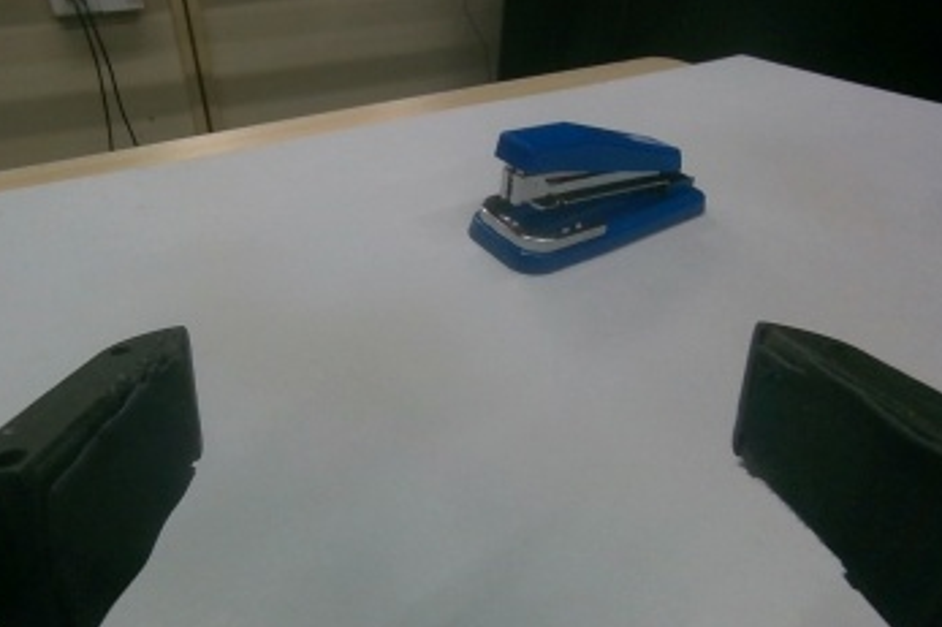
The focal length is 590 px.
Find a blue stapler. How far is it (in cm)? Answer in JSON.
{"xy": [595, 188], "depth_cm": 29.8}
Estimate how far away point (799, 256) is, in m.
0.296
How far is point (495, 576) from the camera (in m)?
0.163
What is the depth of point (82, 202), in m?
0.337
